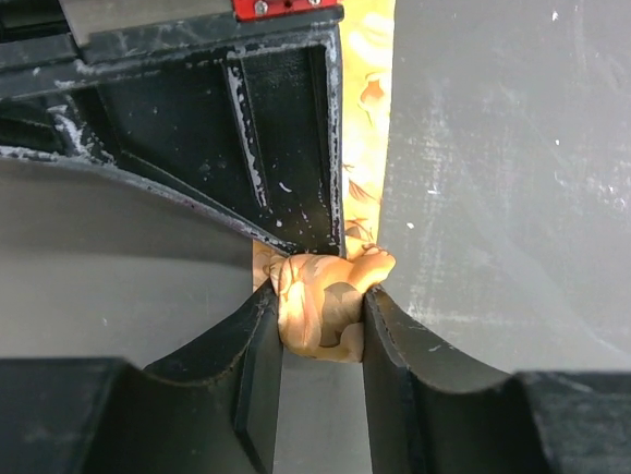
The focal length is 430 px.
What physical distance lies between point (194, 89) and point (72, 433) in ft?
0.266

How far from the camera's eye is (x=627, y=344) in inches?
6.73

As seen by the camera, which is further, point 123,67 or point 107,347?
point 107,347

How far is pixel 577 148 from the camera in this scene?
0.175 metres

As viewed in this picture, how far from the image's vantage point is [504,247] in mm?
169

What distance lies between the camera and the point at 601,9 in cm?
18.0

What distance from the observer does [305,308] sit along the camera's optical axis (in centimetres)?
13.2

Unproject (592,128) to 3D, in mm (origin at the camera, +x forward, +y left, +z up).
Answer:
(176, -117, 46)

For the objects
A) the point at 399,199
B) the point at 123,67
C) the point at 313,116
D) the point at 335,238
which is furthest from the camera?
the point at 399,199

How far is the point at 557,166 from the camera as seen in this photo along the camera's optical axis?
17.3cm

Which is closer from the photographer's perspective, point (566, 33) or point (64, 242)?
point (64, 242)

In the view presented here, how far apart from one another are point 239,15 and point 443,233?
116 mm

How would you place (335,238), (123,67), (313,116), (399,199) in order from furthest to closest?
(399,199)
(335,238)
(313,116)
(123,67)

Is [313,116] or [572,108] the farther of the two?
[572,108]

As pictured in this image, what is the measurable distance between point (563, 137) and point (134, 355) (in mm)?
189

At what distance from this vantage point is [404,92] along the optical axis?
0.555ft

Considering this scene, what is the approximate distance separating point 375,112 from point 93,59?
104 millimetres

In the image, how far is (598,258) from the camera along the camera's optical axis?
172mm

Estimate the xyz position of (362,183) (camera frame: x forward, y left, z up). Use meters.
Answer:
(0.158, -0.017, 0.020)

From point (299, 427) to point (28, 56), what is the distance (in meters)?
0.138

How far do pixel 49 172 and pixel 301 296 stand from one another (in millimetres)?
103

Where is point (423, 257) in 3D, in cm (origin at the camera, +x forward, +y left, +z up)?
(16.5, -4.2, -0.8)

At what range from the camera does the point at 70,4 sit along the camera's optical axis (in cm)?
7.4
